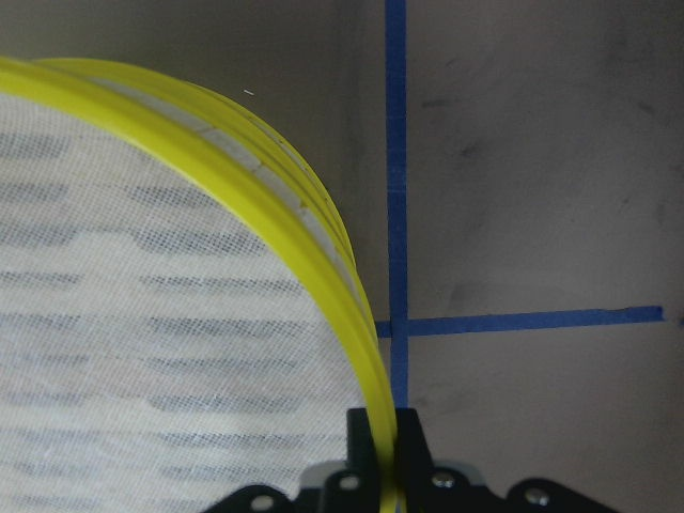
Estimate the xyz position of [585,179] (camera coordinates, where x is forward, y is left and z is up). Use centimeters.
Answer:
(26.1, -12.5, 3.9)

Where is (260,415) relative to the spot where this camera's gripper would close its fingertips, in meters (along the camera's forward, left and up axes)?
(0.003, 0.040, 0.007)

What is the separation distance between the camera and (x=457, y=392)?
28.9 centimetres

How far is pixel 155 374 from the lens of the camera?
0.16 meters

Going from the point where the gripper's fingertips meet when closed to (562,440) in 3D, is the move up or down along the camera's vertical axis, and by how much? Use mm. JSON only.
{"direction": "down", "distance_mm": 55}

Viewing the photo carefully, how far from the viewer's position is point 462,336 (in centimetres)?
28.0

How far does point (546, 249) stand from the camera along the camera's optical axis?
269 millimetres

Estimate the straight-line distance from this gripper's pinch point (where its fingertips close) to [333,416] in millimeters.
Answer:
17

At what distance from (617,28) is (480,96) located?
0.07 m

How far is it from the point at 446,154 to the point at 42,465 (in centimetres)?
21.4

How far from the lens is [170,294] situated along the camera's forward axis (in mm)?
151

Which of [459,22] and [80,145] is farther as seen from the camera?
[459,22]

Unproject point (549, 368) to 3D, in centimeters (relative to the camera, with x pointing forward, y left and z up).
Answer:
(28.8, -11.8, -6.7)

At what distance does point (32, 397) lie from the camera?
0.16 m

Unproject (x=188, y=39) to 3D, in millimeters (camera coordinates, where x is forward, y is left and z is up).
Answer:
(232, 75, 101)

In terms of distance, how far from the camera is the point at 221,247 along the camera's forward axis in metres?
0.15

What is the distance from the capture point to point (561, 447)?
0.993 feet

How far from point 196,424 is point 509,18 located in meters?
0.23

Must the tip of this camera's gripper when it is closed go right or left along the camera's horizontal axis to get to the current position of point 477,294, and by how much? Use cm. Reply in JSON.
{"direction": "right", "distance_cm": 6.0}

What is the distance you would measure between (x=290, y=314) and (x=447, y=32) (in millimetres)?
166

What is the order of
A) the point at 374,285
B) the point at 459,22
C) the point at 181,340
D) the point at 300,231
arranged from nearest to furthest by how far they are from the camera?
the point at 300,231, the point at 181,340, the point at 459,22, the point at 374,285

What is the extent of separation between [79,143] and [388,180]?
15.2 cm

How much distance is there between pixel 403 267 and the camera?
0.876ft

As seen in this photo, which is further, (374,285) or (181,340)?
(374,285)

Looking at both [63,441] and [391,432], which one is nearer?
[391,432]

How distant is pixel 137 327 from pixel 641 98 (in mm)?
258

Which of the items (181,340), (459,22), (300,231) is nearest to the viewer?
(300,231)
